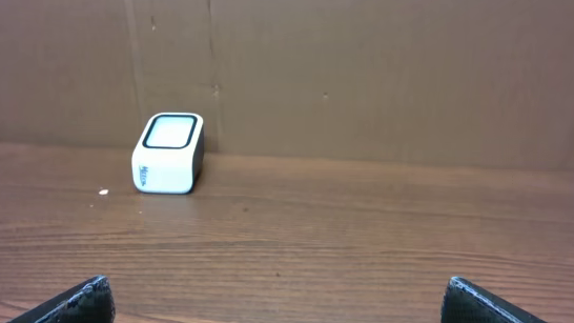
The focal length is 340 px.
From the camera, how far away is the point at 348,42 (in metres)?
0.56

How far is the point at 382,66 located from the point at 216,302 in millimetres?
450

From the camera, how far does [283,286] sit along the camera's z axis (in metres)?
0.34

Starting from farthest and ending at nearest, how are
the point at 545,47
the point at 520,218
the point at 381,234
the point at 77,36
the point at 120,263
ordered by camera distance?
the point at 77,36, the point at 545,47, the point at 520,218, the point at 381,234, the point at 120,263

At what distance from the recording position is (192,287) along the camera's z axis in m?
0.33

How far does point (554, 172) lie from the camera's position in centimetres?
61.2

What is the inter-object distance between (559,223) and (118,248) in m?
0.56

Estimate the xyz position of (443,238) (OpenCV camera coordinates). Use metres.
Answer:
(0.192, 0.095, 0.422)

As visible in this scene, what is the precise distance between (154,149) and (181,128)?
5.8cm

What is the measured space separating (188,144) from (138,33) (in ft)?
0.77

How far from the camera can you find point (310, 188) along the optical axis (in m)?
0.53

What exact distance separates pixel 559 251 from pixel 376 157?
30.4cm

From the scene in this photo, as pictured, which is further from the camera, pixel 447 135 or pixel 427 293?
pixel 447 135

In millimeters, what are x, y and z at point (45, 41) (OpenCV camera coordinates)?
(-432, -215, 597)

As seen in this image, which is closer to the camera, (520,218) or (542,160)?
(520,218)

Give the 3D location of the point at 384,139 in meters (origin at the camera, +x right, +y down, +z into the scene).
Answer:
(0.176, -0.040, 0.627)

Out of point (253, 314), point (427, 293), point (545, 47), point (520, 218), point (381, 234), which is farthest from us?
point (545, 47)

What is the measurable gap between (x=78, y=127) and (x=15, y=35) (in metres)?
0.19

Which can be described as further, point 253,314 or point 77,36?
point 77,36

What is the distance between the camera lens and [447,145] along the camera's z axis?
2.047ft

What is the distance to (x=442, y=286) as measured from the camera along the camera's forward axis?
346 mm

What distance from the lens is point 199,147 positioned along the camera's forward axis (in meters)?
0.54

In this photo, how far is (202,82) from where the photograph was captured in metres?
0.61
